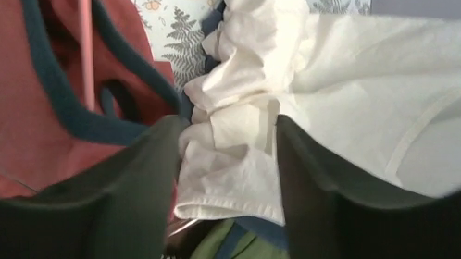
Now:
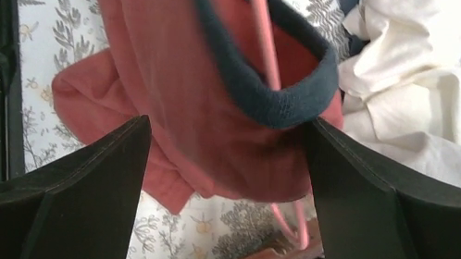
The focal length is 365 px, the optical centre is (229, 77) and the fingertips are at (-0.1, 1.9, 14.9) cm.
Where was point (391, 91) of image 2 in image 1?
[230, 107]
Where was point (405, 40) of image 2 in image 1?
[246, 66]
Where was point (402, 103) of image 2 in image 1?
[238, 118]
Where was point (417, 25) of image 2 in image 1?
[256, 56]
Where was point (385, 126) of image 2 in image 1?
[222, 137]
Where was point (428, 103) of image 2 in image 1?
[258, 120]
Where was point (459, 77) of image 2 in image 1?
[281, 102]
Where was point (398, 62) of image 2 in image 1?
[238, 84]
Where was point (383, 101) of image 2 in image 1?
[223, 115]
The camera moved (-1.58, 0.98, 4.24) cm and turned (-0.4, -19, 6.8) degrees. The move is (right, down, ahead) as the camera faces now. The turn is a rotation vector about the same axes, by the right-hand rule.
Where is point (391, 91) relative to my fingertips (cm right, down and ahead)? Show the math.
Same point in image 1: (230, 107)
Lens distortion: small
Corrected for the turn = (230, 107) rotated by (0.4, 19, -6.8) degrees = (359, 98)
Parallax in x = 359 - 391 = -32 px
Pixels from centre = 359 - 229 = 130 px
Depth = (focal length * move right - pixels from centre * move ahead) / parallax = (365 * (-1.58) - 130 * 4.24) / (-32) = (-576.7 - 551.2) / (-32) = -1127.9 / (-32) = 35.2 cm
Right of the camera = (x - centre x) * depth / focal length = (391 - 229) * 35.2 / 365 = 15.6 cm
Down from the camera = (y - centre y) * depth / focal length = (91 - 77) * 35.2 / 365 = 1.4 cm
Offset = (right, down, depth) - fingertips = (15.6, 1.4, 35.2) - (-0.1, 1.9, 14.9) = (15.7, -0.5, 20.3) cm
Between the fingers? no
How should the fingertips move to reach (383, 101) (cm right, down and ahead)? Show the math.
Same point in image 1: (223, 115)
Lens distortion: small
Corrected for the turn = (223, 115) rotated by (0.4, 19, -6.8) degrees = (352, 107)
Parallax in x = 352 - 383 = -31 px
Pixels from centre = 352 - 229 = 123 px
Depth = (focal length * move right - pixels from centre * move ahead) / parallax = (365 * (-1.58) - 123 * 4.24) / (-31) = (-576.7 - 521.52) / (-31) = -1098.22 / (-31) = 35.4 cm
Right of the camera = (x - centre x) * depth / focal length = (383 - 229) * 35.4 / 365 = 14.9 cm
Down from the camera = (y - centre y) * depth / focal length = (101 - 77) * 35.4 / 365 = 2.3 cm
Offset = (right, down, depth) - fingertips = (14.9, 2.3, 35.4) - (-0.1, 1.9, 14.9) = (15.0, 0.4, 20.5) cm
Between the fingers? no
